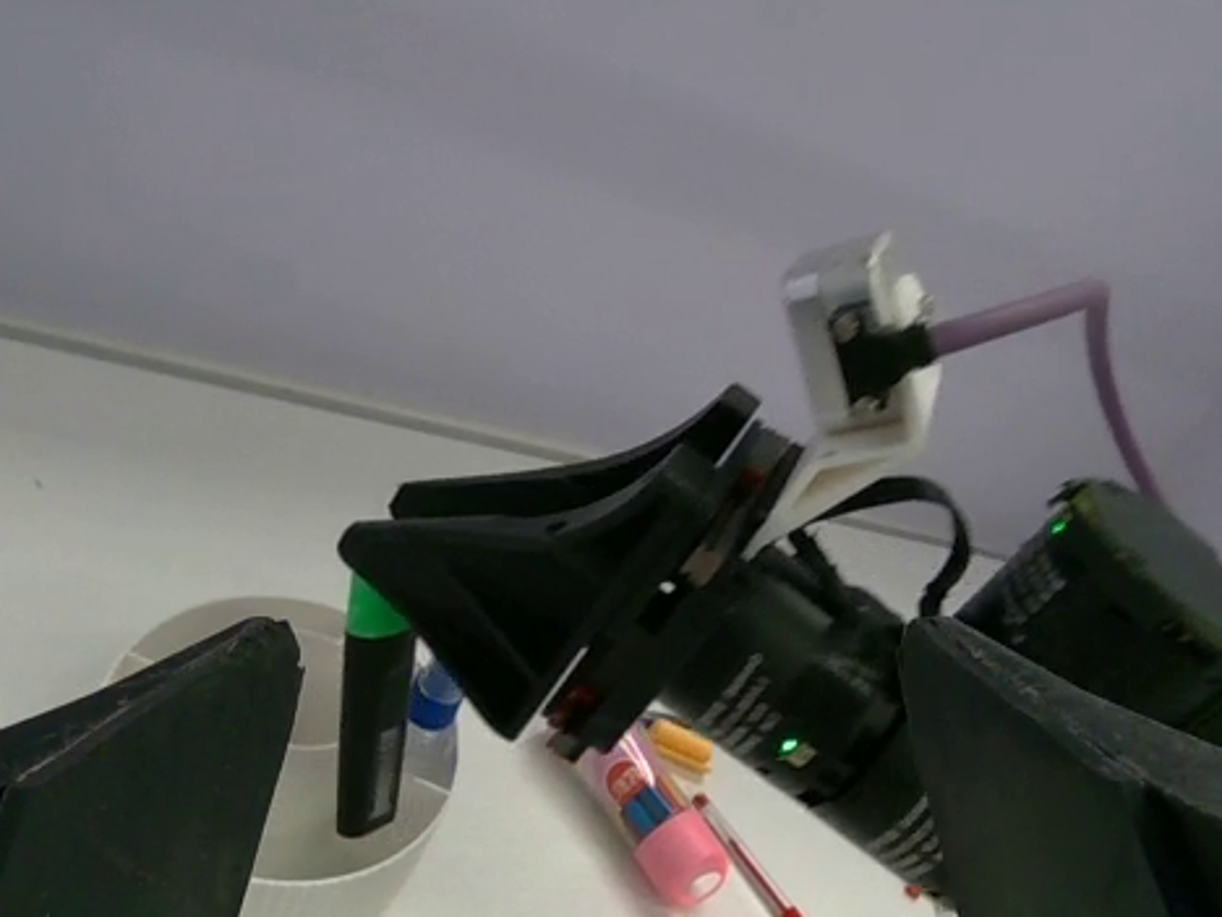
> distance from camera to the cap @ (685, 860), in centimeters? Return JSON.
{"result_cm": 53.2}
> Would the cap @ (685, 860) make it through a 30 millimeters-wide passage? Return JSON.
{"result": false}
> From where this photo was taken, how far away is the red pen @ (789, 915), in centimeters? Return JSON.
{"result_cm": 57.2}
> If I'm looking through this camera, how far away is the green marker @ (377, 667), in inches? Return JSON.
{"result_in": 12.3}
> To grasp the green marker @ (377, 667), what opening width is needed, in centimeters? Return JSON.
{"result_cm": 2.0}
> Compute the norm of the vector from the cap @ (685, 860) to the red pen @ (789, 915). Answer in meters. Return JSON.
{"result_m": 0.085}
